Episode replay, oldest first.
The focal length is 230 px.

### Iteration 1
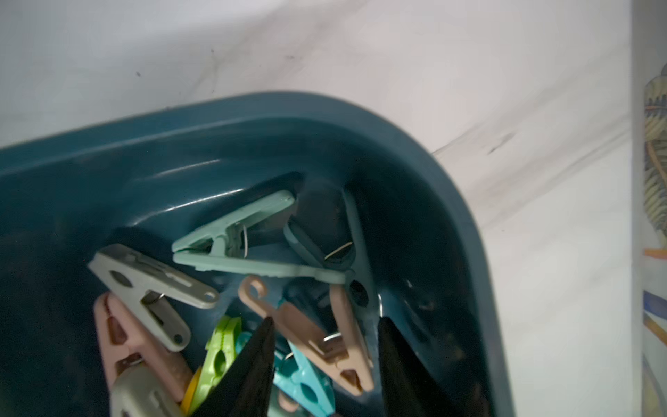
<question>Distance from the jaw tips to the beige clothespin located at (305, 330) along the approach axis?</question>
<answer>5 mm.</answer>

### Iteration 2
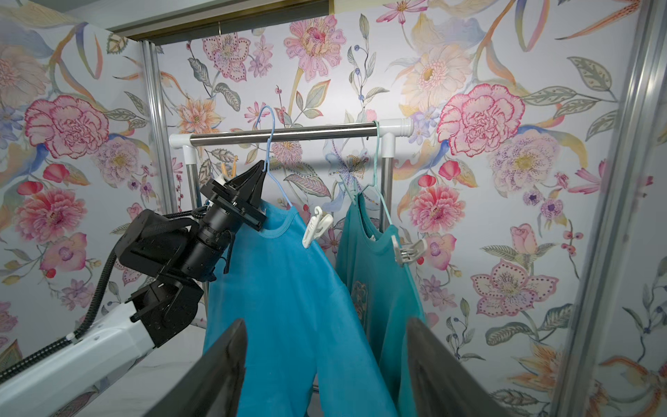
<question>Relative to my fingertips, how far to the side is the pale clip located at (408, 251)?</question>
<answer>91 mm to the right.</answer>
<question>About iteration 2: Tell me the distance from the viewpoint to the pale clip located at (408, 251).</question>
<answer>262 mm.</answer>

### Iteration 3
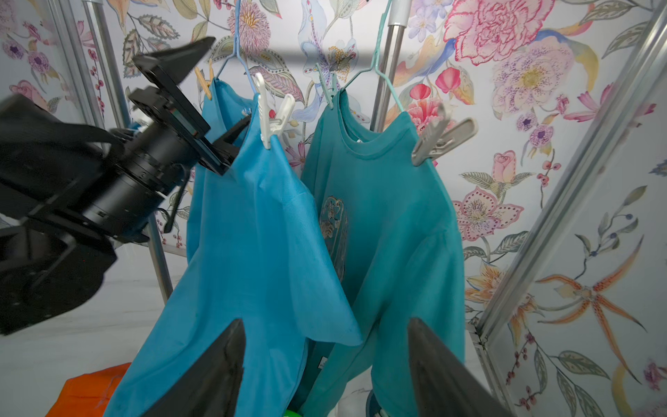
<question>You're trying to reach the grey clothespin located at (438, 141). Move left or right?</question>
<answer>Right.</answer>

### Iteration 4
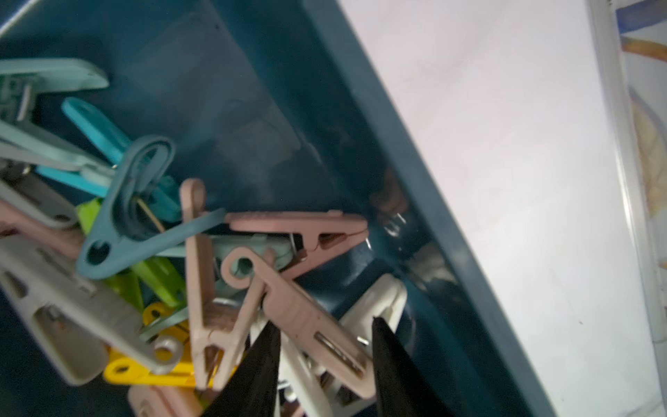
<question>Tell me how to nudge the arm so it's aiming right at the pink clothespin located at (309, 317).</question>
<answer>7 mm to the left and 11 mm up.</answer>

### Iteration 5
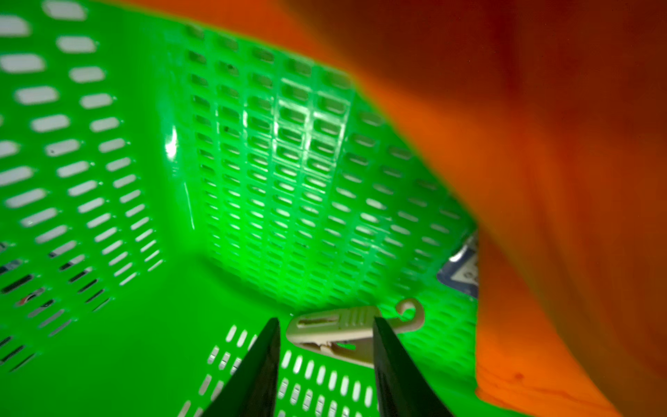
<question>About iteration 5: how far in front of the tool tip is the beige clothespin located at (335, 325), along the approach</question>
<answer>15 mm.</answer>
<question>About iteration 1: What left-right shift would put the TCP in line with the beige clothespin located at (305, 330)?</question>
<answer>9 mm to the left.</answer>
